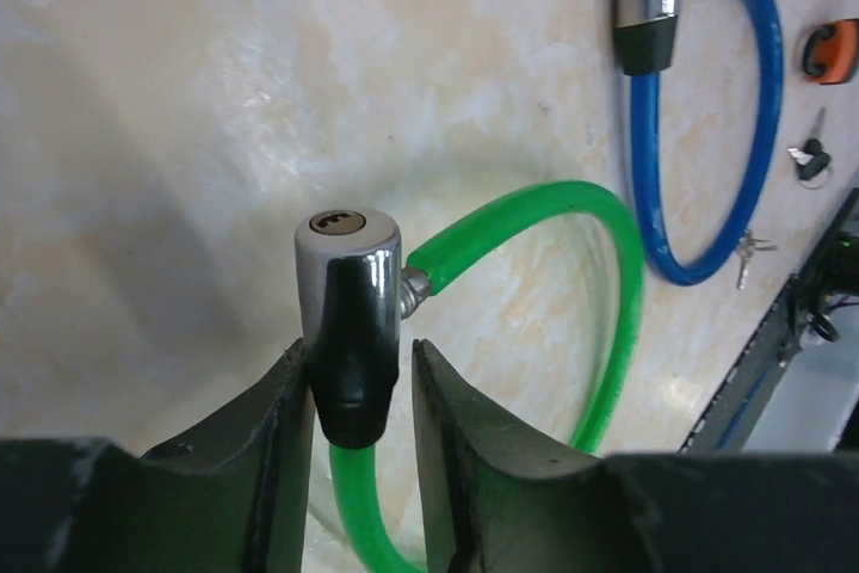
(1) Robot, how far are your fingertips from the silver key at x=766, y=247? Answer in cm.
Solution: 43.8
